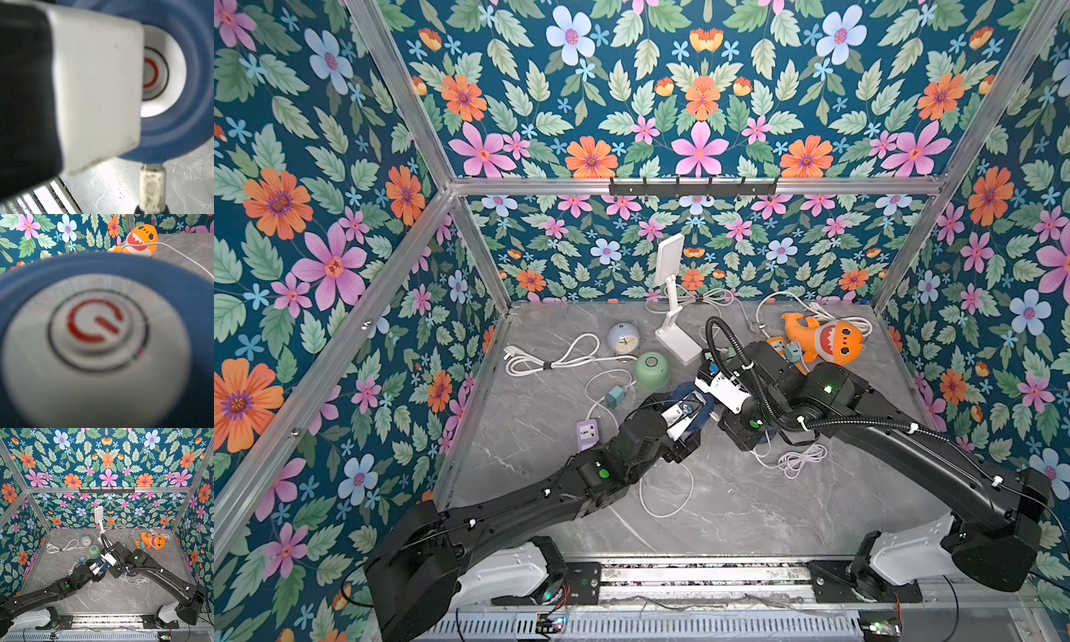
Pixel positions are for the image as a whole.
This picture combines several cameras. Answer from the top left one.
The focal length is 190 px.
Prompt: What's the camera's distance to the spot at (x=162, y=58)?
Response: roughly 2.8 in

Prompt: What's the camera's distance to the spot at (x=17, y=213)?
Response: roughly 14.8 in

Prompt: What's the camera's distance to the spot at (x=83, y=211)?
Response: roughly 13.5 in

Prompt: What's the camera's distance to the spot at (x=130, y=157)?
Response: roughly 3.2 in

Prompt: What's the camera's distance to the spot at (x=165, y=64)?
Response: roughly 2.8 in

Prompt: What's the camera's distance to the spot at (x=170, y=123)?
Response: roughly 2.9 in

